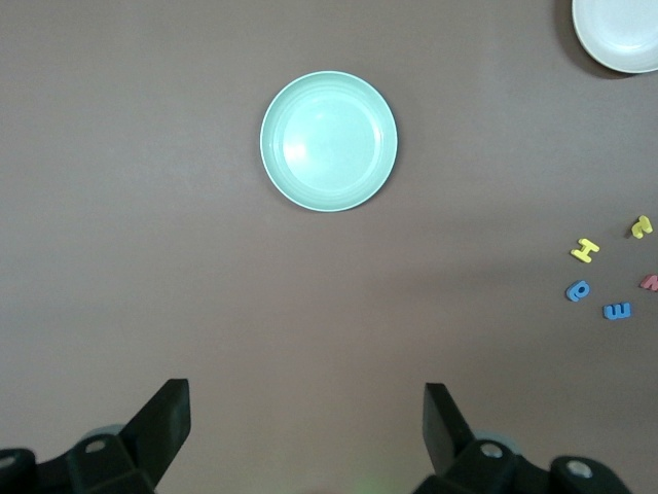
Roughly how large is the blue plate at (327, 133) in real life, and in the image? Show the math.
Real span ≈ 19.9 cm
Edge pixels: (328, 71), (328, 211)
Span in pixels = 211 − 71 = 140 px
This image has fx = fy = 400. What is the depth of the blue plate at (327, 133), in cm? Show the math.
Distance from the camera = focal length × real span / span in pixels = 400 × 19.9 / 140 = 56.9 cm
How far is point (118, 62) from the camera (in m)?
0.587
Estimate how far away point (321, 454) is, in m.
0.690
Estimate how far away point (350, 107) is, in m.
0.588
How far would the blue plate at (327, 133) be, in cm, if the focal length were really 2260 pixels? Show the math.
Distance from the camera = focal length × real span / span in pixels = 2260 × 19.9 / 140 = 321.2 cm
